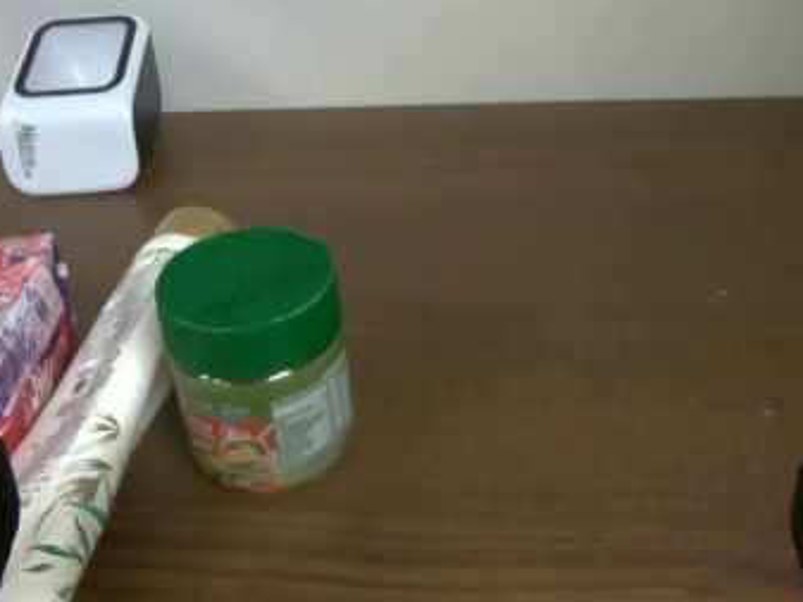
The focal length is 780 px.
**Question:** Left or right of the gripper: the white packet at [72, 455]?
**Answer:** left

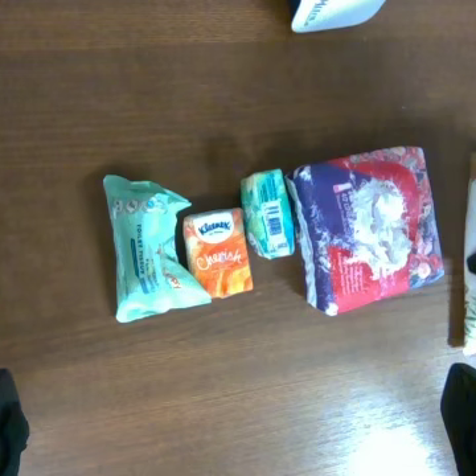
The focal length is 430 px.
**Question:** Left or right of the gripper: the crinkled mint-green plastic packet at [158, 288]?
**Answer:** left

